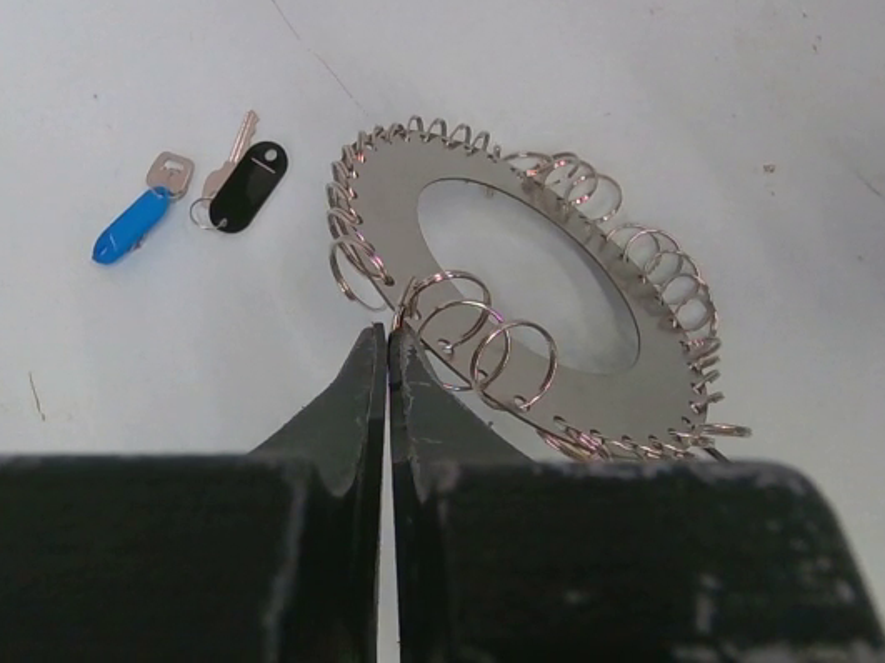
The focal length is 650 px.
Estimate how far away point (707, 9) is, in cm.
28.1
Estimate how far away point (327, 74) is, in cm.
31.8
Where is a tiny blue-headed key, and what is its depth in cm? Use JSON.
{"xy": [169, 175], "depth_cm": 31.9}
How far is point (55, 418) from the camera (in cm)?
29.8
